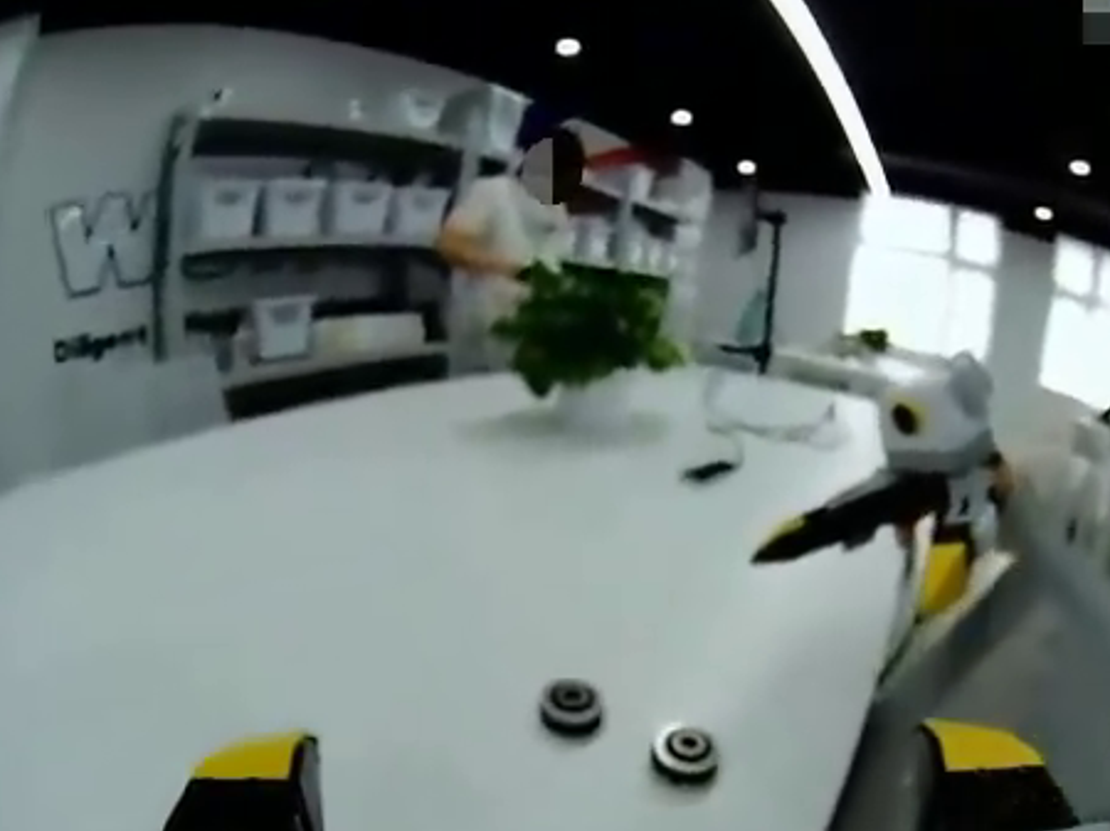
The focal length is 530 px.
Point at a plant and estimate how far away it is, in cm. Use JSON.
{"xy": [585, 321], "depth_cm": 86.3}
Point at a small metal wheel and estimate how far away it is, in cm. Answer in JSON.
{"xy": [684, 758], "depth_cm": 28.6}
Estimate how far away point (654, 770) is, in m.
0.30
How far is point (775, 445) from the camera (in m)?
1.03
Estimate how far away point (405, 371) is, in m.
2.84
